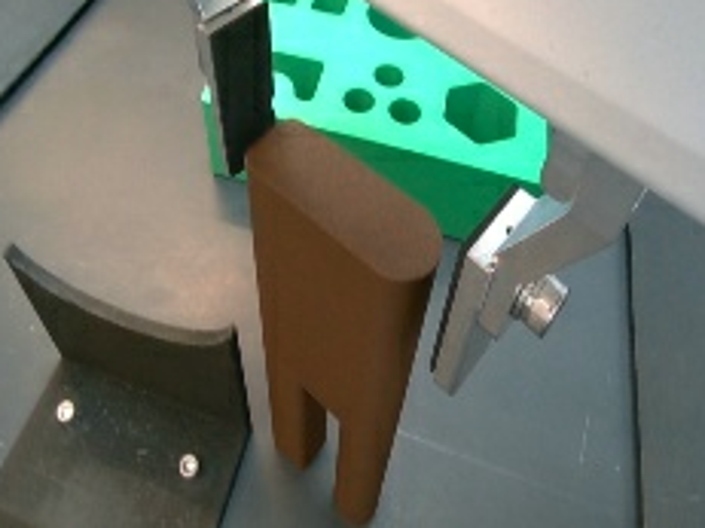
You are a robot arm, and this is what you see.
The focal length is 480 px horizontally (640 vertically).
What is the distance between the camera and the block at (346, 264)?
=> The camera is 135 millimetres from the block at (346, 264).
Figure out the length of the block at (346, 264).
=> Roughly 139 millimetres at its longest.
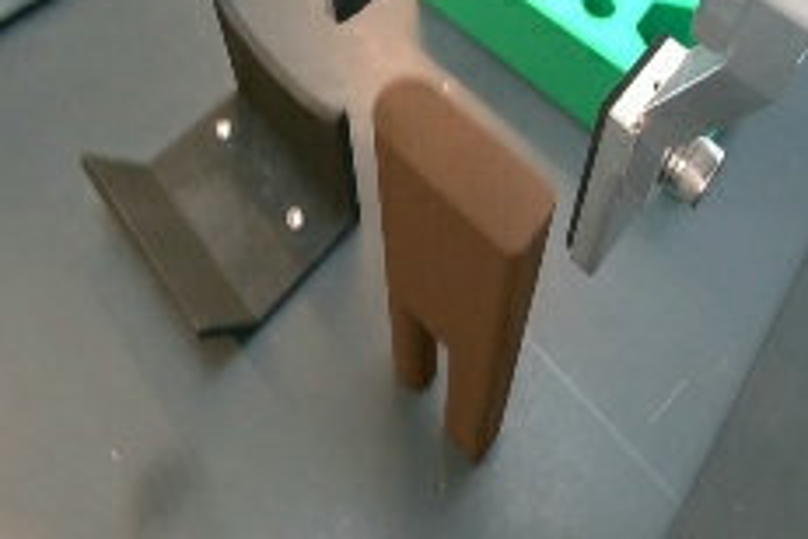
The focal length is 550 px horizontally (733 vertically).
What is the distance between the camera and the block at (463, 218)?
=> The camera is 159 millimetres from the block at (463, 218).
